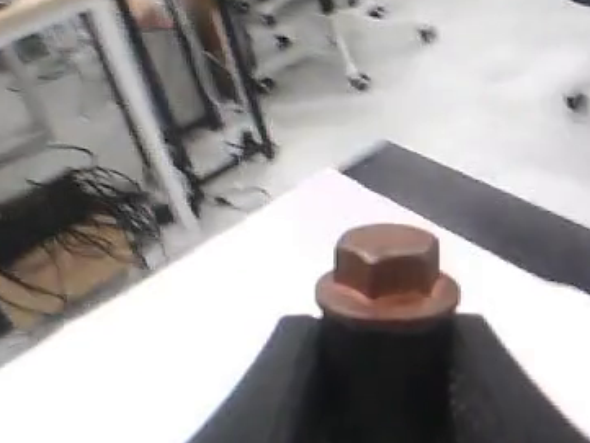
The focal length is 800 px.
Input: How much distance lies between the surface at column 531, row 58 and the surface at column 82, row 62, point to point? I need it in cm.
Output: 189.0
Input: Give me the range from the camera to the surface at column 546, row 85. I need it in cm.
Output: 226.0
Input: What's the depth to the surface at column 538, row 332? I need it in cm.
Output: 56.5
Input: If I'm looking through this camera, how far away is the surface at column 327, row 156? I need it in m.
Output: 2.265
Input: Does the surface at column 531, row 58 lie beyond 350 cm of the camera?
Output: No.
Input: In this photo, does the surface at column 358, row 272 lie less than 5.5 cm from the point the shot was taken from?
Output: No.
